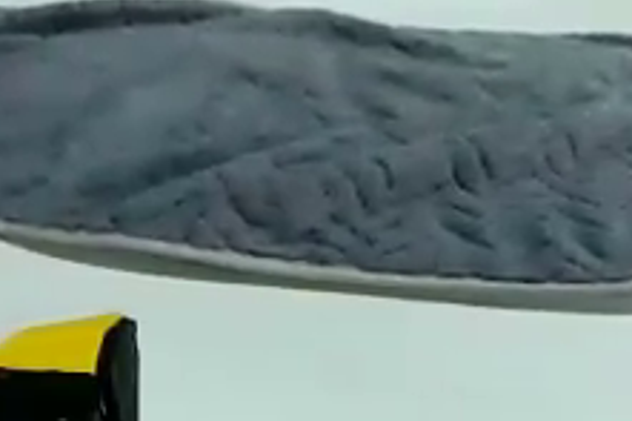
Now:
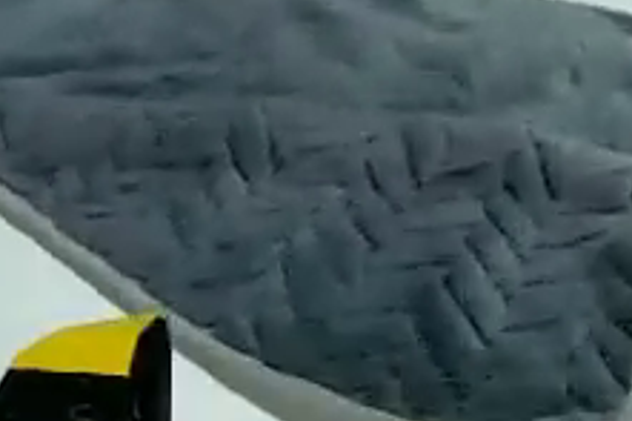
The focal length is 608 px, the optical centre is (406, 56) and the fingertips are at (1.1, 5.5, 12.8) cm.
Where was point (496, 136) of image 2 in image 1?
[608, 118]
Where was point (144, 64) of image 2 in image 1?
[297, 136]
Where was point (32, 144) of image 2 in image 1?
[276, 215]
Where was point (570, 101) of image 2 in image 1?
[611, 96]
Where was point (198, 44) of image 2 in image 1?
[323, 114]
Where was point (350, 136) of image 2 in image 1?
[526, 142]
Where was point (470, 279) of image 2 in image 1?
out of view
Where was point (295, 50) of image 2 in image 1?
[404, 102]
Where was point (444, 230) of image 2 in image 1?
[616, 181]
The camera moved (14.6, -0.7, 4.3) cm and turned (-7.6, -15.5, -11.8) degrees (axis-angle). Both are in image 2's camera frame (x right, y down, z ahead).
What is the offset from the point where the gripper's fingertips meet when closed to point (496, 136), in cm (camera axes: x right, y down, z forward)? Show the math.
Match in image 1: (608, 118)
Lens distortion: small
Without the rotation = (608, 118) rotated by (7.6, 15.5, 11.8) degrees = (798, 104)
Disparity in x = 798 - 496 = 302 px
Pixels from centre = 798 - 406 = 392 px
Depth = (focal length × move right - pixels from centre × move ahead) / disparity = (608 × 14.6 - 392 × 4.3) / 302 = (8876.8 - 1685.6) / 302 = 7191.2 / 302 = 23.8 cm
Right of the camera = (x - centre x) × depth / focal length = (496 - 406) × 23.8 / 608 = 3.5 cm
Down from the camera = (y - centre y) × depth / focal length = (136 - 56) × 23.8 / 608 = 3.1 cm
Offset = (right, down, depth) - fingertips = (3.5, 3.1, 23.8) - (1.1, 5.5, 12.8) = (2.4, -2.4, 11.0) cm
Between the fingers? no
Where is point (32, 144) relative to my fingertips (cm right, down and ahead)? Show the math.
Match in image 1: (276, 215)
Lens distortion: too large to triangulate
Estimated depth ≈ 20.3 cm
Right of the camera ≈ -14.6 cm
Down from the camera ≈ 3.5 cm
Offset = (right, down, depth) - fingertips = (-14.6, 3.5, 20.3) - (1.1, 5.5, 12.8) = (-15.7, -2.0, 7.5) cm
Between the fingers? no
